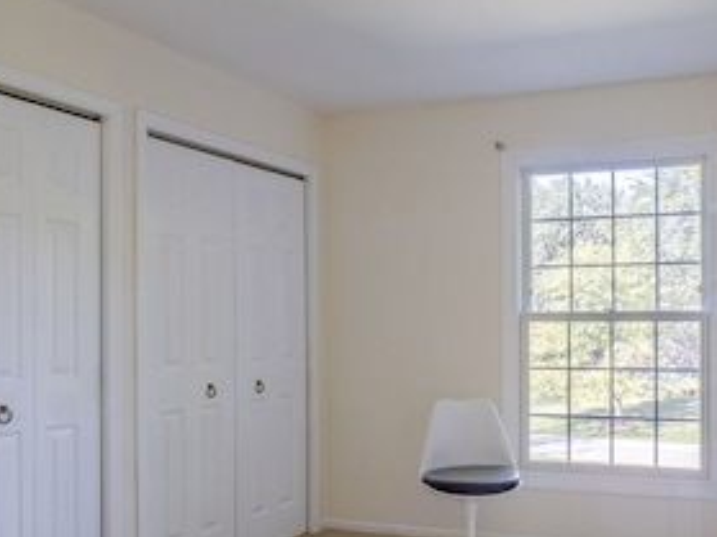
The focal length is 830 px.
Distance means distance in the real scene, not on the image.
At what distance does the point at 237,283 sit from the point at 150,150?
818 millimetres

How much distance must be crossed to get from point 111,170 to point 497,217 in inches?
76.3

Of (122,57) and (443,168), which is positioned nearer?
(122,57)

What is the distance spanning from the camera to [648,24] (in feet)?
11.2

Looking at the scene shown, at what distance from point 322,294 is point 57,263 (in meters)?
1.81

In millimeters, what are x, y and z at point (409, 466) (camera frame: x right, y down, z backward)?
(301, 1137, -4673)

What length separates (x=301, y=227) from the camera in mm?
4939

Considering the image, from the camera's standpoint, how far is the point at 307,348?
4905 mm

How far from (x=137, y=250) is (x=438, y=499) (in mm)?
2074

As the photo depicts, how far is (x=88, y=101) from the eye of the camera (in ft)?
11.9

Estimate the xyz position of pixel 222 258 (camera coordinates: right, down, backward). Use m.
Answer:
(-0.65, -0.04, -4.34)

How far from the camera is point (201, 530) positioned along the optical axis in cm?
412

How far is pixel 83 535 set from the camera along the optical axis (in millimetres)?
3517

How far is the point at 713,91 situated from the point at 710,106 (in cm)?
8

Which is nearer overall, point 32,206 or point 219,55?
point 32,206

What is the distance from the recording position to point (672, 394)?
4033mm

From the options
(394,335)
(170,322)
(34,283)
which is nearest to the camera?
(34,283)

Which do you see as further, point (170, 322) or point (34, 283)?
point (170, 322)

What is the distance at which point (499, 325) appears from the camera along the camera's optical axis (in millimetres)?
4467

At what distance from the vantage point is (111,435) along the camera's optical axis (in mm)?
3612

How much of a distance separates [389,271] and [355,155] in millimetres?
718

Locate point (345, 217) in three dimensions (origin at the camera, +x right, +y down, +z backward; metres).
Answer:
(-0.05, -0.29, -5.01)

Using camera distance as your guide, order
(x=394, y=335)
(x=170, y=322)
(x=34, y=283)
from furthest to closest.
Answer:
1. (x=394, y=335)
2. (x=170, y=322)
3. (x=34, y=283)
